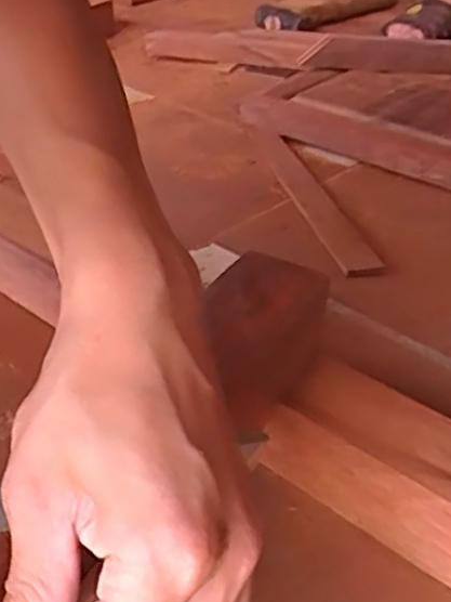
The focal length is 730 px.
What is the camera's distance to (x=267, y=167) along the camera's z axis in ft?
2.499

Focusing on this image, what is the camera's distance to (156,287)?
23.2cm

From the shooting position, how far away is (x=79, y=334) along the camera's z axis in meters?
0.220

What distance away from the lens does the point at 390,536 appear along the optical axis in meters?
0.394

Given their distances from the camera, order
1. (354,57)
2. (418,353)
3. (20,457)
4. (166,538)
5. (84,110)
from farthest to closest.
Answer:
1. (354,57)
2. (418,353)
3. (84,110)
4. (20,457)
5. (166,538)

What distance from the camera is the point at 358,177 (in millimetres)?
793

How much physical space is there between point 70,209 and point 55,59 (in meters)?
0.080

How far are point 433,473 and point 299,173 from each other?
0.447 meters

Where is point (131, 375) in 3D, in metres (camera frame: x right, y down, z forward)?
(-0.028, 0.022, 0.213)

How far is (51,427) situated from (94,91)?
0.147 meters

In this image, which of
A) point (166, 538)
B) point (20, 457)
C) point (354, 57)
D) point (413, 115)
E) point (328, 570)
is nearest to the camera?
point (166, 538)

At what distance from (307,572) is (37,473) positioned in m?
0.216

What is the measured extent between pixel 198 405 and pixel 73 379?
39 mm

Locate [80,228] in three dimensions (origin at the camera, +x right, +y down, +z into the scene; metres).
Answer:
(-0.048, -0.024, 0.242)

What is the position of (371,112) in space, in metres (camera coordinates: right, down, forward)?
(0.160, -0.207, 0.832)

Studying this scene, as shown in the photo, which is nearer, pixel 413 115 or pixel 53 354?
pixel 53 354

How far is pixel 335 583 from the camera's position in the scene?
377 mm

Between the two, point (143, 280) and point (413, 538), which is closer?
point (143, 280)

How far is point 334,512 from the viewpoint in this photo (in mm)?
414

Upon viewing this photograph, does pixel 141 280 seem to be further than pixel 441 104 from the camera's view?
No

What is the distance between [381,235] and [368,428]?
0.994ft

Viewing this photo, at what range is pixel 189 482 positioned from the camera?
0.666ft

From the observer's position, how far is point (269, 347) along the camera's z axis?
0.401m
